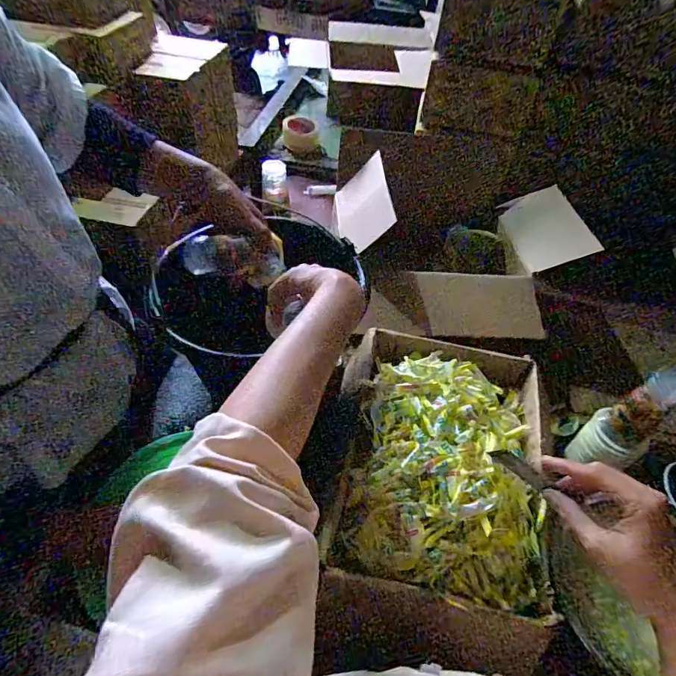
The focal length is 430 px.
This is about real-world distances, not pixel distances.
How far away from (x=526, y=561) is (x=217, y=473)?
1.316 feet

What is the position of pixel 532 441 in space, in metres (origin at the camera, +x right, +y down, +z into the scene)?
(0.251, 0.133, 0.552)

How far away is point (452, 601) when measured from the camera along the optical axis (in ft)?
1.419

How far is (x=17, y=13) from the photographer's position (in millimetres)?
1421

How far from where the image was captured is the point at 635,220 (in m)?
0.681

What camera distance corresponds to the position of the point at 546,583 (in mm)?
455

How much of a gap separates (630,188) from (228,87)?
1.888 metres

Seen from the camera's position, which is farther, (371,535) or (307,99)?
(307,99)

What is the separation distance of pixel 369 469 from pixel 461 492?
0.105 metres

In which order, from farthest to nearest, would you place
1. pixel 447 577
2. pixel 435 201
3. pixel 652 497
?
pixel 435 201 → pixel 447 577 → pixel 652 497

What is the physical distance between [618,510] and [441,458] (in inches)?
7.12

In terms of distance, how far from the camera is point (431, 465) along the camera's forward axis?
1.550 ft

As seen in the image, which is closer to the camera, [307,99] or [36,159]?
[36,159]

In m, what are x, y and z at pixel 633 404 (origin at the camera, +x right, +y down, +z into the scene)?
(0.378, 0.084, 0.547)

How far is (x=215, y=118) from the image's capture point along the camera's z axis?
6.255 feet

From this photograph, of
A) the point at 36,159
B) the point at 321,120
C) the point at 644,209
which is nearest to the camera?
the point at 36,159

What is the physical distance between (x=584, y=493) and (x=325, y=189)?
0.947m

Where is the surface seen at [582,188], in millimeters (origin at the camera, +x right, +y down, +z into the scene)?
(423, -260, 741)

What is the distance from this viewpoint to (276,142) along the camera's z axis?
1.174m

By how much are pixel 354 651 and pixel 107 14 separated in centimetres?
210.0

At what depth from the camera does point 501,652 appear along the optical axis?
415 mm

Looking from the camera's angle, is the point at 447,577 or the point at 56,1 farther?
the point at 56,1

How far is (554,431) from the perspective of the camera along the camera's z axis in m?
0.707
